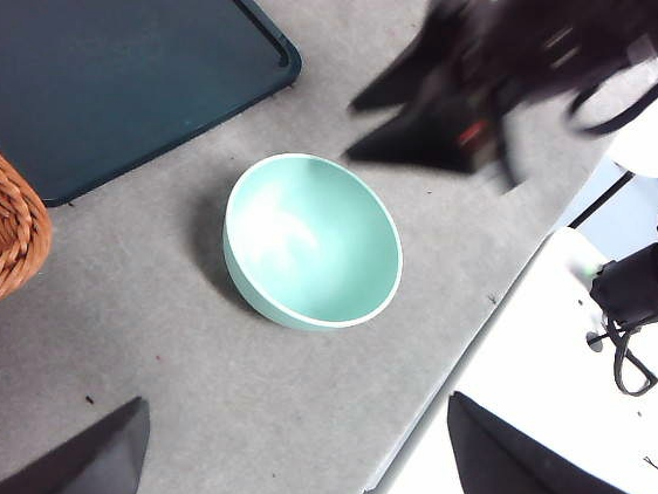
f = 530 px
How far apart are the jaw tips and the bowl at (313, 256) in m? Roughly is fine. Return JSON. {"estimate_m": 0.27}
